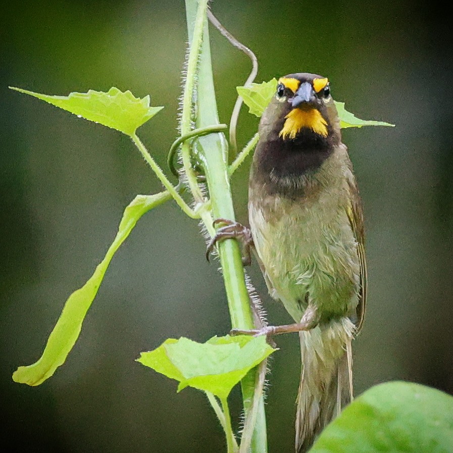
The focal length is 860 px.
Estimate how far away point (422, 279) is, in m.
0.277
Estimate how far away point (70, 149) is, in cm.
27.7
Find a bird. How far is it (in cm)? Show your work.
Pixel: (308, 242)
Edge pixels: (293, 76), (308, 448)
Span in pixels = sqrt((308 - 293)^2 + (448 - 76)^2) = 372 px
Actual span: about 10.8 cm
Distance from the camera = focal length * actual span / span in pixels = 860 * 10.8 / 372 = 25.0 cm
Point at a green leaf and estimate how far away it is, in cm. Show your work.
Pixel: (84, 300)
Edge pixels: (29, 384), (165, 191)
Span in pixels = sqrt((165 - 29)^2 + (384 - 191)^2) = 236 px
Actual span: about 5.4 cm
Distance from the camera = focal length * actual span / span in pixels = 860 * 5.4 / 236 = 19.7 cm
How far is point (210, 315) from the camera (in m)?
0.290
